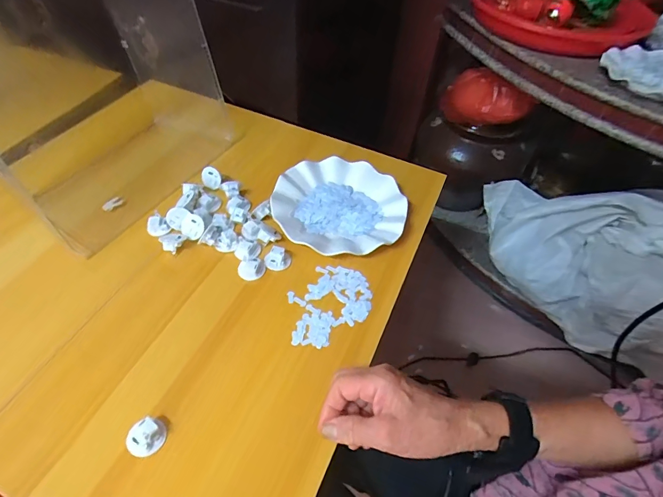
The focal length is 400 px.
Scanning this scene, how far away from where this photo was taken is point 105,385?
41.0cm

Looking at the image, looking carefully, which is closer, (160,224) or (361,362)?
(361,362)

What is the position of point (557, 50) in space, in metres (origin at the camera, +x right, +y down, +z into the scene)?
(0.422, -0.370, 0.739)

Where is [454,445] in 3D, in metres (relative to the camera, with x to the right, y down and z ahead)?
(0.101, 0.160, 0.322)

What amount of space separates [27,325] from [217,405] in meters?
0.25

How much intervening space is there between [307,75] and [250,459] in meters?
1.15

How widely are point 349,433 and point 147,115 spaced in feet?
1.96

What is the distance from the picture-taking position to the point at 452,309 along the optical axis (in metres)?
1.11

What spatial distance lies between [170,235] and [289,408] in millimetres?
258

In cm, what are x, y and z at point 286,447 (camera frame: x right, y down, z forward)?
(-4.5, 19.9, 39.6)

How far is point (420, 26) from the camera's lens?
98.9 centimetres

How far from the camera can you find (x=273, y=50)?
0.64 metres

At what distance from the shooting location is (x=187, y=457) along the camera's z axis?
364mm

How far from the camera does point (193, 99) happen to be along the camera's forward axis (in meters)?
0.69

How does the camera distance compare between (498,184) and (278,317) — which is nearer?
(278,317)

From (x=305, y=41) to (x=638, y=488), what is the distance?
3.810 ft

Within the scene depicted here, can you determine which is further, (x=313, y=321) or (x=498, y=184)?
(x=498, y=184)

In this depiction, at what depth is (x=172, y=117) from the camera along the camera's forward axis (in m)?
0.67

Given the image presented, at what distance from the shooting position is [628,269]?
853 millimetres

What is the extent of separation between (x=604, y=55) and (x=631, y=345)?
1.927ft

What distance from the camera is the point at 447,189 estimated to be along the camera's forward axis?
45.34 inches

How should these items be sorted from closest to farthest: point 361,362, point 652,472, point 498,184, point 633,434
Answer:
point 652,472 → point 633,434 → point 361,362 → point 498,184

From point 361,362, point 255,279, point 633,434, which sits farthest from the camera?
point 255,279
